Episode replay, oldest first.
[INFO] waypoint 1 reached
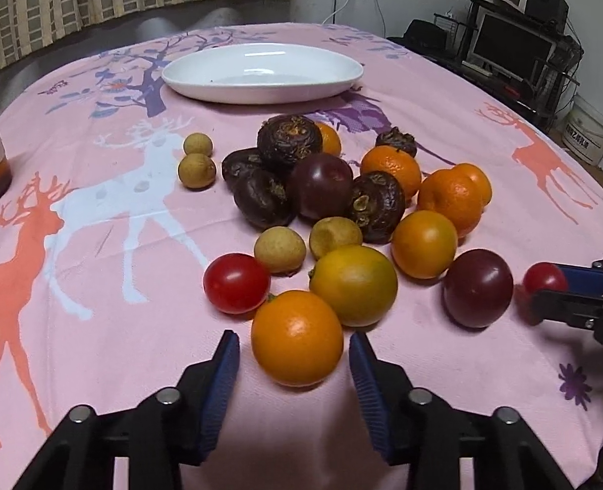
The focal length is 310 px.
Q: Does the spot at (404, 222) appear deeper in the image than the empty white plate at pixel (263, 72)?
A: No.
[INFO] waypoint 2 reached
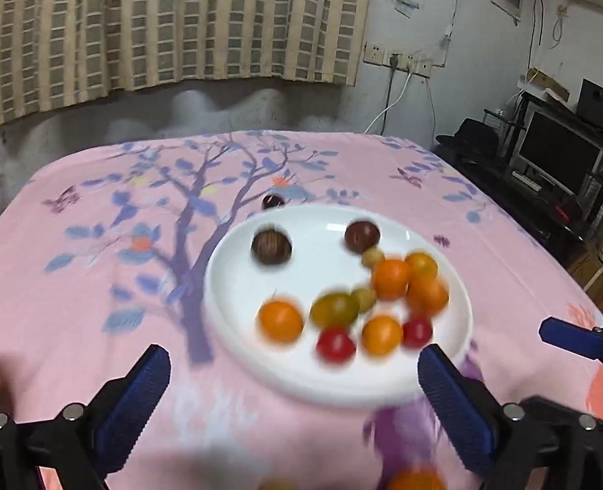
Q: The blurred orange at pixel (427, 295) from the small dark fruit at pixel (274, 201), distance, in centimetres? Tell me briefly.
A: Close to 22.4 cm.
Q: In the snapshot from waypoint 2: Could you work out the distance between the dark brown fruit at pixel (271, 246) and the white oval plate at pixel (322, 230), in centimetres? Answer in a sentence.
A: It's about 8.1 cm.
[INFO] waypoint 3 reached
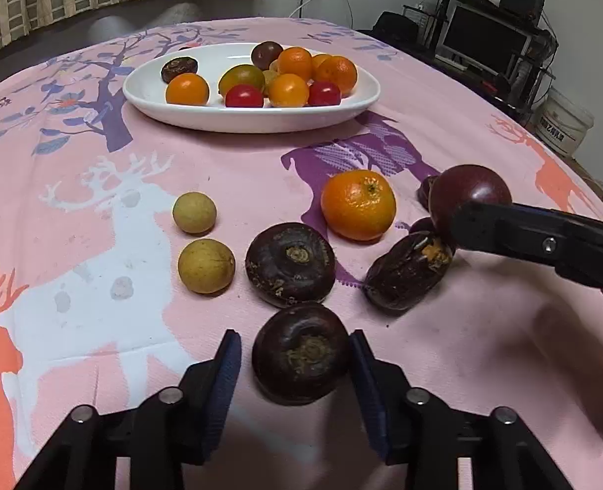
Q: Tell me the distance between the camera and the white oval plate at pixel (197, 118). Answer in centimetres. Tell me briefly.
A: Approximately 18.9 cm.
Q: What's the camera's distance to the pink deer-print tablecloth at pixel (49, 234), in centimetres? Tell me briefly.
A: 14.2 cm.
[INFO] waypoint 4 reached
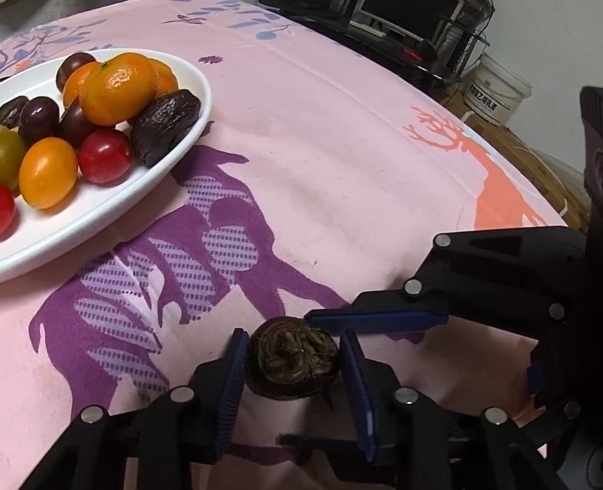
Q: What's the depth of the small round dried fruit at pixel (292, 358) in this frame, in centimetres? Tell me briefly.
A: 10.6 cm.
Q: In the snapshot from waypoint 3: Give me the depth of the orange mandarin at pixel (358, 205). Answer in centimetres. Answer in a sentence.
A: It's roughly 15.7 cm from the lens.
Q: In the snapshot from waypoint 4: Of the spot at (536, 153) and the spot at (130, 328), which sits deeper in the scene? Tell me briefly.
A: Looks like the spot at (536, 153).
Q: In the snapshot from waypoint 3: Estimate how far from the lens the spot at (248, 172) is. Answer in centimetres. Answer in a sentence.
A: I'd say 19.6 cm.
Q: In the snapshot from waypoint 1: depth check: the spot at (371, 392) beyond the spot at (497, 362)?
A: No.
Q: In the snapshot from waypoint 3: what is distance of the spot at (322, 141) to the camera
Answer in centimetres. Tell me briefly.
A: Maybe 23.5 cm.
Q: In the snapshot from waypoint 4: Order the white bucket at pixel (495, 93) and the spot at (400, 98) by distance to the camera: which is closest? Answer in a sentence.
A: The spot at (400, 98) sits closer.
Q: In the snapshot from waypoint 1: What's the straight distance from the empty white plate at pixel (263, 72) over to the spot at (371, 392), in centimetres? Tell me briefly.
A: Straight line: 42.7 cm.
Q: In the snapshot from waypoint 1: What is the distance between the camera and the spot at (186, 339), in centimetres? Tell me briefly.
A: 13.2 cm, roughly.
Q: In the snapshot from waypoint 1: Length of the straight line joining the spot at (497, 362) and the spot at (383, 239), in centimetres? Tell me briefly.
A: Roughly 9.9 cm in a straight line.
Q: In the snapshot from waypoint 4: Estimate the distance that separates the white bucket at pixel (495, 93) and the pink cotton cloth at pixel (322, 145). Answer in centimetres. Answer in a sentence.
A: It's about 116.9 cm.
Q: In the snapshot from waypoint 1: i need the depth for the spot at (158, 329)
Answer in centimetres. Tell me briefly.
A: Approximately 13.3 cm.
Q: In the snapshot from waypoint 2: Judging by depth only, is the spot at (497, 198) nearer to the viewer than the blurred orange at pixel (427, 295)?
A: No.
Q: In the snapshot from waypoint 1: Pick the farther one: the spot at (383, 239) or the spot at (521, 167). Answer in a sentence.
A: It would be the spot at (521, 167).
